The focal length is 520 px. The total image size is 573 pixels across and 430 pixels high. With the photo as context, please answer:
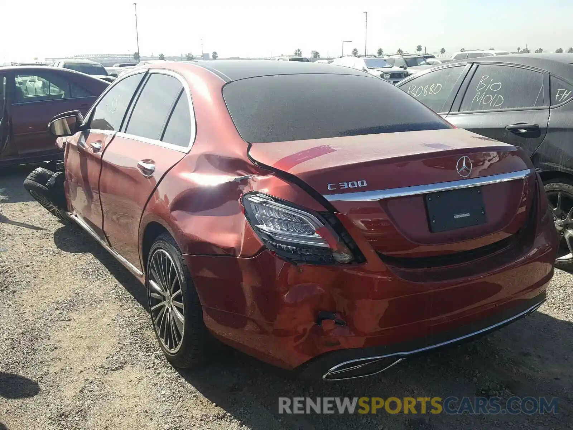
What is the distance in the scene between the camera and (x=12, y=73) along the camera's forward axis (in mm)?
7672

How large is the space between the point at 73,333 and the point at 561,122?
3.76 m

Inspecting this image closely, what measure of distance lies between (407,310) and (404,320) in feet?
0.14

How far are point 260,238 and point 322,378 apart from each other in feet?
2.08

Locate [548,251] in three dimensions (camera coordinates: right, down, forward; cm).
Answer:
(126, 18, 249)

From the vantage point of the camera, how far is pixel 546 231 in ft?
8.24

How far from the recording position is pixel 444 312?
2.14m

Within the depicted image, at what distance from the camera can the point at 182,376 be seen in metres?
2.80

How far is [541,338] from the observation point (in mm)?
3076

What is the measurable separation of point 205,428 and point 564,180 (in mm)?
3166

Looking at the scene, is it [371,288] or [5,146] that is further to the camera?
[5,146]

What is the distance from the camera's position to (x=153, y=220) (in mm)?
2764

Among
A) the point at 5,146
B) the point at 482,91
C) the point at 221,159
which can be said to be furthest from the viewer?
the point at 5,146

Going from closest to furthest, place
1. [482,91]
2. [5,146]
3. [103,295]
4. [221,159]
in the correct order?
[221,159] < [103,295] < [482,91] < [5,146]

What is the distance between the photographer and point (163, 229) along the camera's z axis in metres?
2.76

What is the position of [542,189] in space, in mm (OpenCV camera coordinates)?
(1271, -125, 2574)

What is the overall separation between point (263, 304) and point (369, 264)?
0.46 m

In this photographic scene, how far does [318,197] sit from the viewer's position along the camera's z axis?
2.02m

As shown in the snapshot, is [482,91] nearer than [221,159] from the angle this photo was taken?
No

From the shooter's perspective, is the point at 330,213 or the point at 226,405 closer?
the point at 330,213

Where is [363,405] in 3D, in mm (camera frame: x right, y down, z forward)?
(376, 929, 2527)

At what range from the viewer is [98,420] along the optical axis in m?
2.47

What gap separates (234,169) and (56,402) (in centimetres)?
151
